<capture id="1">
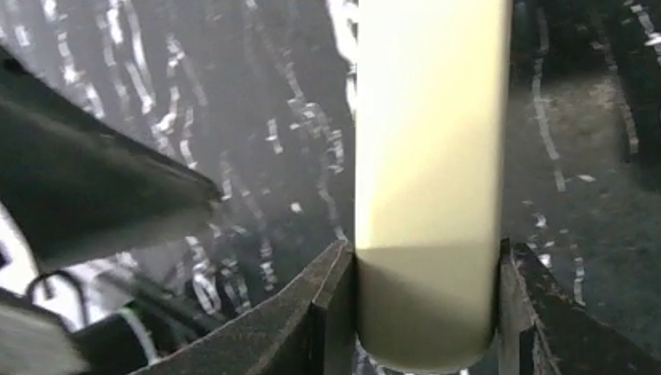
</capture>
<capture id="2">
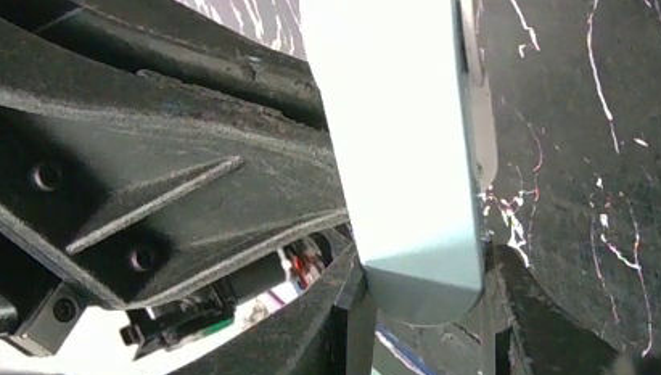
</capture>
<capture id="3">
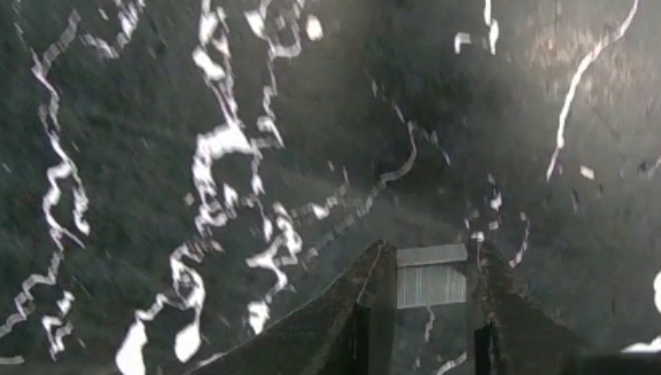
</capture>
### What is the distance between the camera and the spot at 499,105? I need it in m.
0.173

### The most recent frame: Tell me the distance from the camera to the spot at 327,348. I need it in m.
0.089

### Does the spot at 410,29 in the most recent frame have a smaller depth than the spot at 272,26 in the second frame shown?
Yep.

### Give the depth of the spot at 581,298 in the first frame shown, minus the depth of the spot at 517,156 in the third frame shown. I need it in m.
0.031

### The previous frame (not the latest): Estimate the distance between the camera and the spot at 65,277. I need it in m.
0.182

